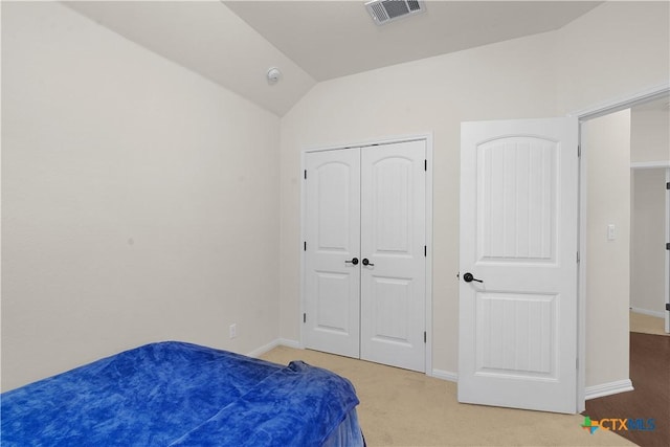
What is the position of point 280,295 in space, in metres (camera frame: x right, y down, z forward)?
(-0.61, 0.81, 3.60)

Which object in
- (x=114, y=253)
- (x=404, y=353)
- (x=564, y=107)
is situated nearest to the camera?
(x=114, y=253)

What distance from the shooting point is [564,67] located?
2.40m

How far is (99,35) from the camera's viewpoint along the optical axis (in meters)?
1.92

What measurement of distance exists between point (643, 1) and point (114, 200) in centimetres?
338

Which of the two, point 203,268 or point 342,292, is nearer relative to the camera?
point 203,268

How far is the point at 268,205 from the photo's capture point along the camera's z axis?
134 inches

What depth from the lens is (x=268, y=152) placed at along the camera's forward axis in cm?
341

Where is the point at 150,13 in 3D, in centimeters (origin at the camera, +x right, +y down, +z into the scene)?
(-116, -133, 203)

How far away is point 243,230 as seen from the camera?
3066mm

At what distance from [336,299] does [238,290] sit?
3.24ft

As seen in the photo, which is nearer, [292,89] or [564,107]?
[564,107]

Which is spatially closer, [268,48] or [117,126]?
[117,126]

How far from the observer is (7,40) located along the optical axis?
155cm

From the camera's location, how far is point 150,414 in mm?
1163

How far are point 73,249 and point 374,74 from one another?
9.10ft

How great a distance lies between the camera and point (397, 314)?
303 centimetres

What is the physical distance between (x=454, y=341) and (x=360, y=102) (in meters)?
2.39

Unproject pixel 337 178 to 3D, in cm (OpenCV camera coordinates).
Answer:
(3, -46, 331)

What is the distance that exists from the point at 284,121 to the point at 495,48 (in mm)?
2123

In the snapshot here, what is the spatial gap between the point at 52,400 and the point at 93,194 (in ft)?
3.74

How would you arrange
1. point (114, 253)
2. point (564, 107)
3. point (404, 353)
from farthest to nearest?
point (404, 353) → point (564, 107) → point (114, 253)

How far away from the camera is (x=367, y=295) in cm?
317
